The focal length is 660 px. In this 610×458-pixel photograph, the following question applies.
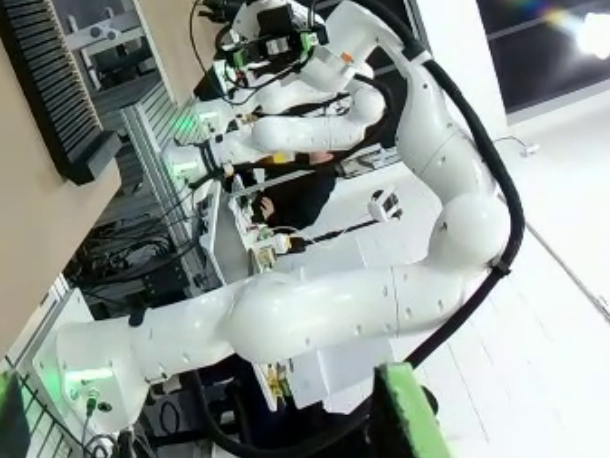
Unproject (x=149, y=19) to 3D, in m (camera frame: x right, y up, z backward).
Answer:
(-0.448, 0.617, -1.811)

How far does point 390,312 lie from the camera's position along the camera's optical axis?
936 millimetres

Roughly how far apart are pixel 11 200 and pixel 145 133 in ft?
4.04

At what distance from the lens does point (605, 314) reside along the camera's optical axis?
10.735 ft

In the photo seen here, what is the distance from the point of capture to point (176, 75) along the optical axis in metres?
1.93

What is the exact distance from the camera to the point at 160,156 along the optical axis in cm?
194.4

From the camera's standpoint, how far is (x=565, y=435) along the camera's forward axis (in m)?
2.76

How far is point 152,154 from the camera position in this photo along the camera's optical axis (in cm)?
193.0

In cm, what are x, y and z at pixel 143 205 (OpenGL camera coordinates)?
(-51.9, 7.4, -207.1)

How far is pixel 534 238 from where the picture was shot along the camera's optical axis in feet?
13.51

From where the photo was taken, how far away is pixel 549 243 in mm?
4000

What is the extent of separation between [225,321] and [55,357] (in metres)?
0.27

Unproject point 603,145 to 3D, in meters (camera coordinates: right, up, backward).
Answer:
(2.317, 0.590, -4.662)

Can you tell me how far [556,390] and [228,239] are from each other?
5.937 feet

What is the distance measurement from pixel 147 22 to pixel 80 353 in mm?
1120

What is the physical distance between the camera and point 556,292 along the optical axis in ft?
11.85

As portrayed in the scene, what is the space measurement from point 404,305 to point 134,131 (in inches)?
49.03
